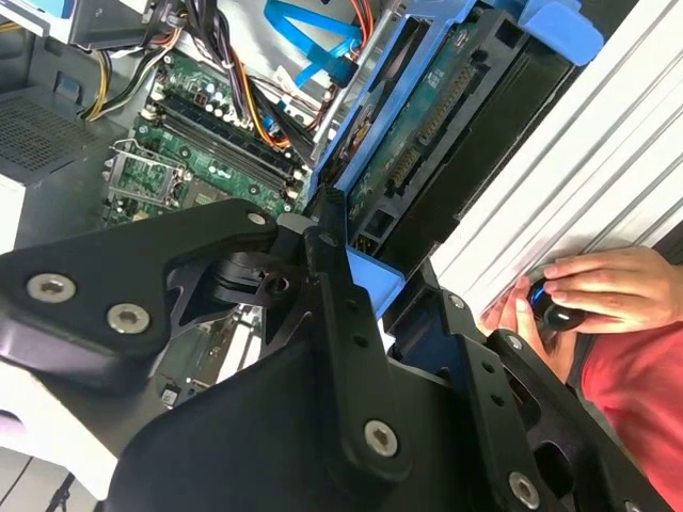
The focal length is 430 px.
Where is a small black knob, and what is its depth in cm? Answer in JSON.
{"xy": [556, 317], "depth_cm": 45.5}
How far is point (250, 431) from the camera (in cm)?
6.3
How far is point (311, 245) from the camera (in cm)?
11.0
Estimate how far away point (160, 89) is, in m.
0.384
